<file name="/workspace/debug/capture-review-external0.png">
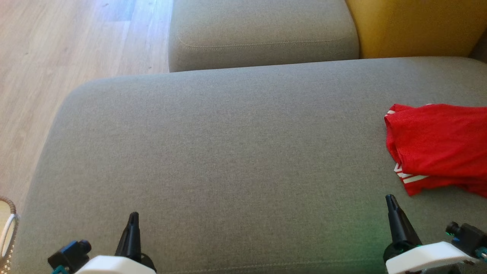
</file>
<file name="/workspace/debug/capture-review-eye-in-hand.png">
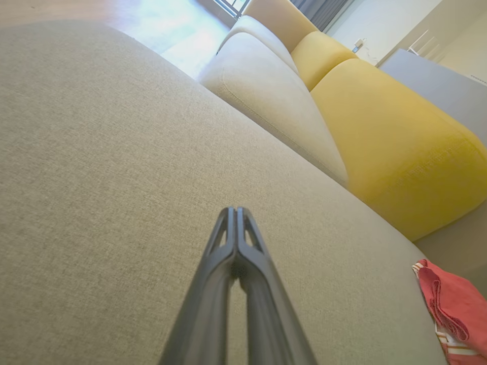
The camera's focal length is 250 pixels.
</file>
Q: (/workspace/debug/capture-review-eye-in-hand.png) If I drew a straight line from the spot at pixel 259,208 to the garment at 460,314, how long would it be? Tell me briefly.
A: Straight line: 42.0 centimetres.
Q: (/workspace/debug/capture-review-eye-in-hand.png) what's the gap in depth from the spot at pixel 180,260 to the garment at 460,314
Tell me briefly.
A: Just about 21.6 centimetres.
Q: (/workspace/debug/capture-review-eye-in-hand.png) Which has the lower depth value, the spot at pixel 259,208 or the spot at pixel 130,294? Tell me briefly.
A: The spot at pixel 130,294 sits closer.
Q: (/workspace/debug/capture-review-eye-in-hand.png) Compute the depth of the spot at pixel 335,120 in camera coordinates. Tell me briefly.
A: Maybe 122.1 centimetres.
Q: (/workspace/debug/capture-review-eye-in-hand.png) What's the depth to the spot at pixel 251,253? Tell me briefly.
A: 7.8 centimetres.
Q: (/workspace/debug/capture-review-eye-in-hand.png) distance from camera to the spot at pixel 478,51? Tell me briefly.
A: I'd say 148.7 centimetres.
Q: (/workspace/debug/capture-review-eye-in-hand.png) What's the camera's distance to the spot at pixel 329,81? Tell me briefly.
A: Its depth is about 154.5 centimetres.
